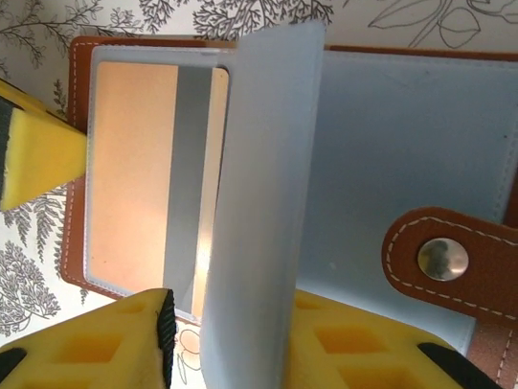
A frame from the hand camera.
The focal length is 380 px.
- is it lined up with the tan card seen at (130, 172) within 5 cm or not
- yes
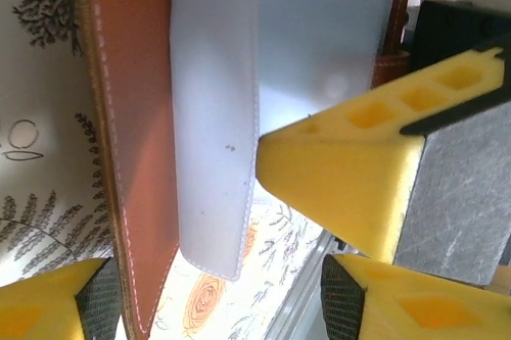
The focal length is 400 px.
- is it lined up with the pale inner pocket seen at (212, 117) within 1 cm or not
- no
